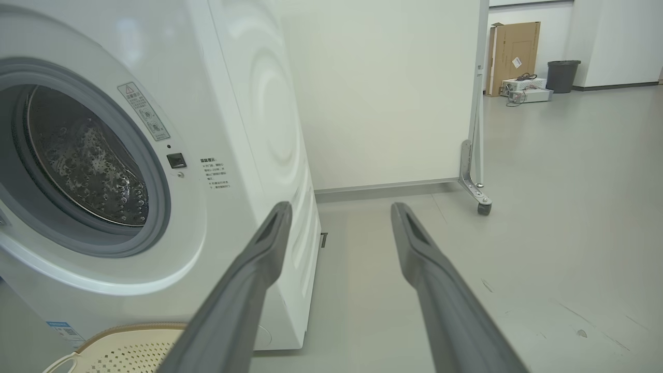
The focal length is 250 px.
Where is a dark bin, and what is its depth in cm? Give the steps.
Pixel: (562, 69)
Edges: (547, 75), (573, 77)
Apparent size = √((573 - 547)² + (77 - 75)²) = 26 px
Actual size ≈ 21.5 cm
Depth = focal length · actual size / apparent size = 250 · 21.5 / 26 = 206.7 cm
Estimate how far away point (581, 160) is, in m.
1.061
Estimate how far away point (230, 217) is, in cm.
36.3
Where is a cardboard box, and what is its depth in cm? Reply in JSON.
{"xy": [514, 38], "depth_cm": 228.5}
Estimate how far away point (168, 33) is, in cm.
26.6
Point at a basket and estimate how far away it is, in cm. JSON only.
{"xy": [127, 348], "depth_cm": 49.6}
